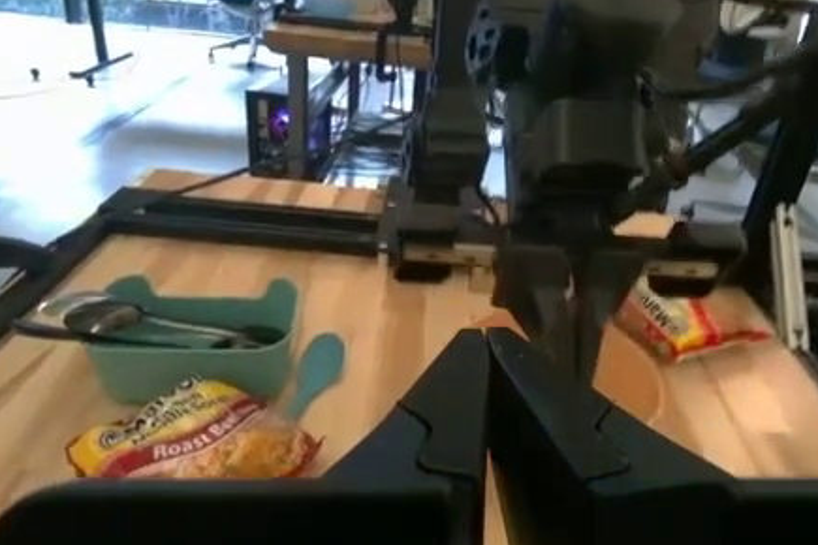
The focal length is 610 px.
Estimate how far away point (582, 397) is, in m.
0.077
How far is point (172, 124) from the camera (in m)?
3.470
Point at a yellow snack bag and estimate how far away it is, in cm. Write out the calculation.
Position in the image: (204, 433)
Edge pixels: (91, 429), (299, 429)
Apparent size = 299 − 91 = 208 px
Physical size ≈ 13.0 cm
Distance = focal length × physical size ÷ apparent size = 610 × 13.0 ÷ 208 = 38.1 cm
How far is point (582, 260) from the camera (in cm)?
30.9
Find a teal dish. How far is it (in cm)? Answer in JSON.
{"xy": [141, 373], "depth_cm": 44.4}
